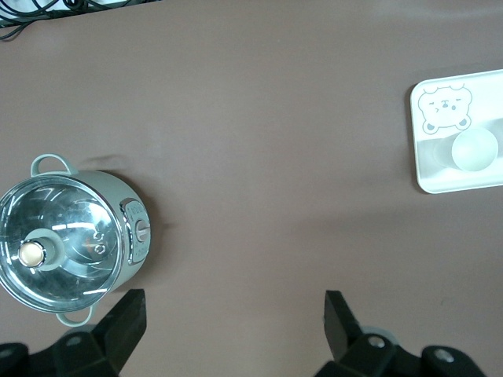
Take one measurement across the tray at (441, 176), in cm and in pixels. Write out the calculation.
True span ≈ 22.2 cm
Edge pixels: (455, 76), (464, 189)
Span in pixels = √((464 − 455)² + (189 − 76)²) = 113 px
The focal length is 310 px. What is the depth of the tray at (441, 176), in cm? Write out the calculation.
Depth = focal length × true span / span in pixels = 310 × 22.2 / 113 = 60.9 cm
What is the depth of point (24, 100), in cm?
63.5
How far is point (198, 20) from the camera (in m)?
0.604
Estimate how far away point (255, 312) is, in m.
0.648
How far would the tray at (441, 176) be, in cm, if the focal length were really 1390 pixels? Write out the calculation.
Depth = focal length × true span / span in pixels = 1390 × 22.2 / 113 = 273.1 cm
